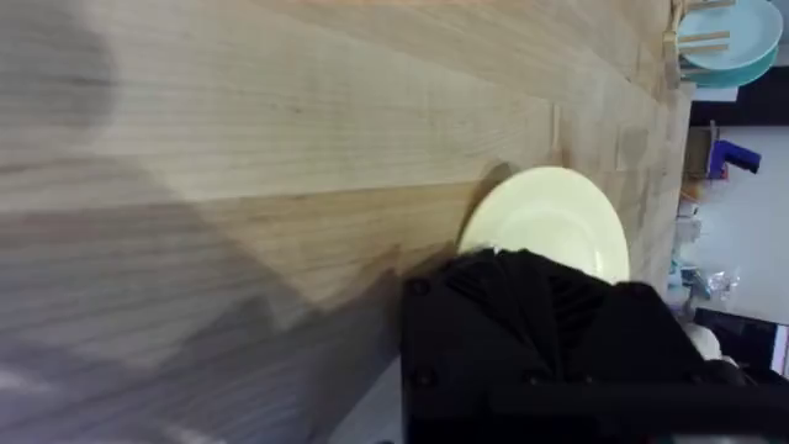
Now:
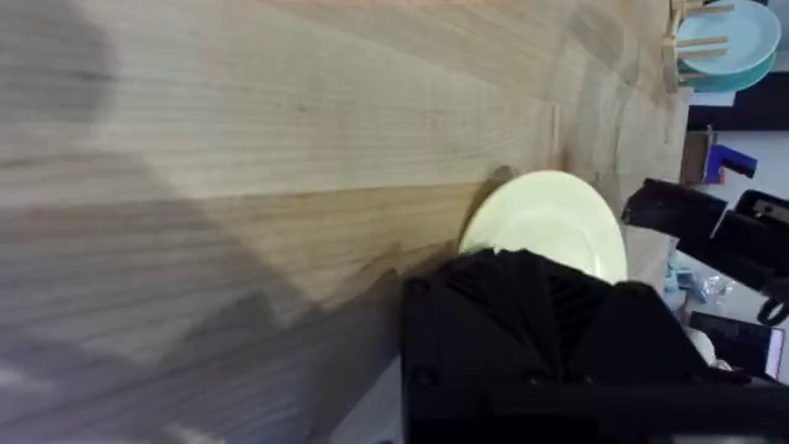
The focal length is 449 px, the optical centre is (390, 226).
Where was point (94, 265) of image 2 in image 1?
[92, 269]
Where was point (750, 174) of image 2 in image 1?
[754, 169]
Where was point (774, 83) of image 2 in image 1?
[777, 78]
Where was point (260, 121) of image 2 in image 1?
[256, 123]
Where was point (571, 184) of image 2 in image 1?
[571, 180]
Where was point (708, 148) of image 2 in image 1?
[711, 144]
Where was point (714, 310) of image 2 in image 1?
[719, 306]
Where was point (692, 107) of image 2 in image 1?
[694, 103]
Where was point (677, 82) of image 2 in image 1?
[678, 77]
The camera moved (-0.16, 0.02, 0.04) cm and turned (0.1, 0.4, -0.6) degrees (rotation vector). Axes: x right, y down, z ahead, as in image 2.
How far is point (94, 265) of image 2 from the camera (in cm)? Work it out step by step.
Same point in image 1: (92, 269)
Lens distortion: small
With the camera's turn undone = (92, 269) rotated by (-0.1, -0.4, 0.6) degrees = (87, 267)
Shift in x = 87 - 94 = -7 px, too small to triangulate
Estimated depth ≈ 8.4 cm
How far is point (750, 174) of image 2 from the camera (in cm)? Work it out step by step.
Same point in image 1: (754, 169)
Lens distortion: small
With the camera's turn undone = (754, 169) rotated by (-0.1, -0.4, 0.6) degrees = (749, 174)
Shift in x = 749 - 750 = -1 px, too small to triangulate
Estimated depth ≈ 225.7 cm
